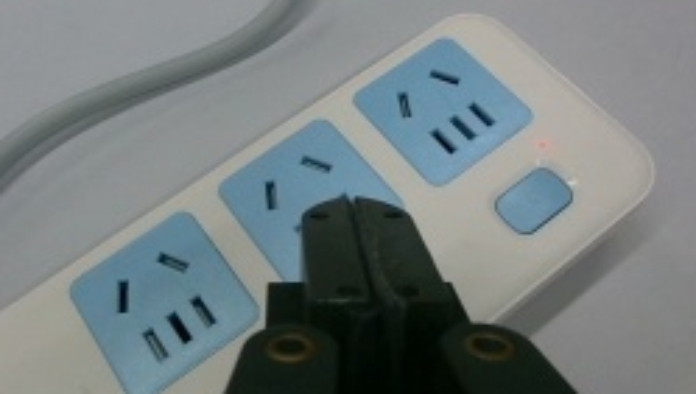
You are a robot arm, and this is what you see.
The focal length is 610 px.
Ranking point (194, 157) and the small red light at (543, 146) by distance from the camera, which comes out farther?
point (194, 157)
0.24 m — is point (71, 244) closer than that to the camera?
yes
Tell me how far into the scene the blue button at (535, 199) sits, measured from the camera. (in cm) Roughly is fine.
~15 cm
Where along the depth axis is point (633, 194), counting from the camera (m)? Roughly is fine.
~0.15 m
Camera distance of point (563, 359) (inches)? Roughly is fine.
~6 in
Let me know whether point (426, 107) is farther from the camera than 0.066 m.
yes
